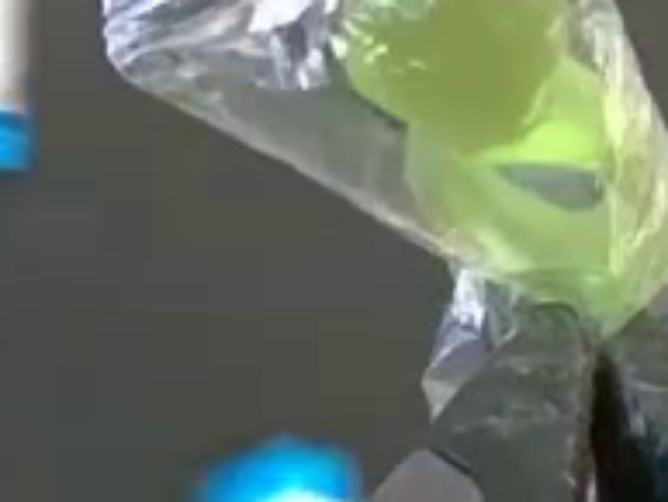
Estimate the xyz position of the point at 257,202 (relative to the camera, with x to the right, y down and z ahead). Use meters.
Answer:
(-0.017, -0.012, 0.278)

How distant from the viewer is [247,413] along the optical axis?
0.911ft

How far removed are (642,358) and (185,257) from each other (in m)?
0.193

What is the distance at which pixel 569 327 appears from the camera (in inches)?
3.79

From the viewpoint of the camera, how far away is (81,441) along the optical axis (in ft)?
0.875

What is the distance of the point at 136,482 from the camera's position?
0.270m

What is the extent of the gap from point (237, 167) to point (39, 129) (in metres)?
0.045

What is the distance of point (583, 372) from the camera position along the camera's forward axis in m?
0.087

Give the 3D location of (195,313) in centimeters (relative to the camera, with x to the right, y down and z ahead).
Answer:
(-3.1, 1.4, 27.4)

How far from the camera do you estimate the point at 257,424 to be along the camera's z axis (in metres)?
0.278

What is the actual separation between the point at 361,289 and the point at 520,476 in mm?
215

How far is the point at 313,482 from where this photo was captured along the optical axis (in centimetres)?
27.6

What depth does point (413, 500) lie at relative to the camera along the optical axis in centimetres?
6.8
